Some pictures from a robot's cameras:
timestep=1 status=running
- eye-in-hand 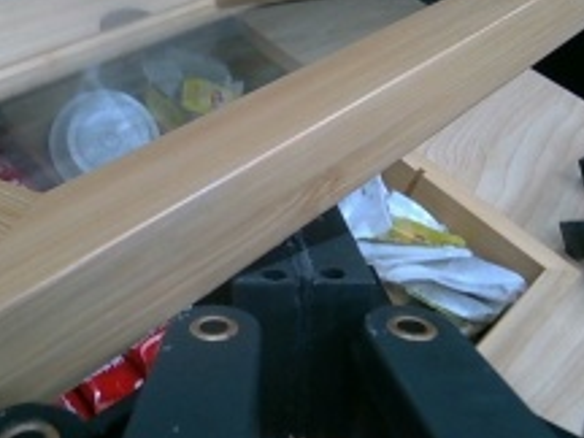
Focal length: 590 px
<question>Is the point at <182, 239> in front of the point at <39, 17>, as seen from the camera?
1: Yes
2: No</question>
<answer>1</answer>
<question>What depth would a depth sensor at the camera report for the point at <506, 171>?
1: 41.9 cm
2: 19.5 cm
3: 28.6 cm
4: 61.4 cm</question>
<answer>1</answer>
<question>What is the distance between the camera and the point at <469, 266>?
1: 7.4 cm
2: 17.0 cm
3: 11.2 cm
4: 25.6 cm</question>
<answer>4</answer>
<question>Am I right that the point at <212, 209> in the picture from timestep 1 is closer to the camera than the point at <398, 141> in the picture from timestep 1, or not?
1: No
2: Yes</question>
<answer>2</answer>
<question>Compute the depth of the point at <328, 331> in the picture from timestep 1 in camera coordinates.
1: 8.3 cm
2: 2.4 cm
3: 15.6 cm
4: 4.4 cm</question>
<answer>1</answer>
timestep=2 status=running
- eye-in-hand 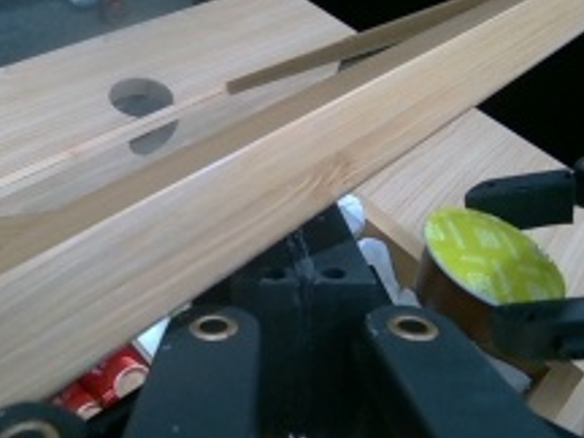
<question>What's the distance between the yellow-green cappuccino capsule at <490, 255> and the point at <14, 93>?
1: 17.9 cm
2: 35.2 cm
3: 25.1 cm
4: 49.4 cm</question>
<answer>2</answer>
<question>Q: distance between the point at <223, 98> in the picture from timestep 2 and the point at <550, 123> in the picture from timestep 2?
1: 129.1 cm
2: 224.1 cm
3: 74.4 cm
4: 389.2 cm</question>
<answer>3</answer>
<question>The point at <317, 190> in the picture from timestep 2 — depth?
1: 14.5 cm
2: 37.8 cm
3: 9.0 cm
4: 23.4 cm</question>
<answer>3</answer>
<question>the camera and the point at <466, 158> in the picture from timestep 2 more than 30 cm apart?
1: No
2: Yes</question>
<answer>2</answer>
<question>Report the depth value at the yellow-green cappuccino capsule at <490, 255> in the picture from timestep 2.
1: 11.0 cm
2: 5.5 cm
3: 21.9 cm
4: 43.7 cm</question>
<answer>3</answer>
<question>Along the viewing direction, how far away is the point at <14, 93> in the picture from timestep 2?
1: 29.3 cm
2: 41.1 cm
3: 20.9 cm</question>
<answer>2</answer>
